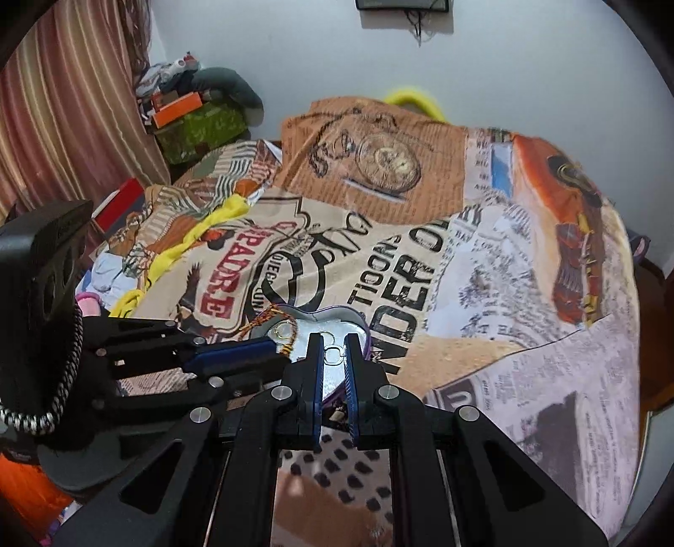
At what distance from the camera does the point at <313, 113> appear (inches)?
It's roughly 18.3 inches from the lens.

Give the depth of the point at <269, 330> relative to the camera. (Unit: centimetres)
21.8 centimetres.

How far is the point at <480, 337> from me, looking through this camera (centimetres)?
Roughly 18.4 centimetres.

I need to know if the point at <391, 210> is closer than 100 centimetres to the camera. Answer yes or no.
Yes

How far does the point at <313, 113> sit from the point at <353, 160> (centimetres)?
Approximately 15.3 centimetres.

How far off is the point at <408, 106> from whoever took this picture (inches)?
Its depth is about 39.4 inches.

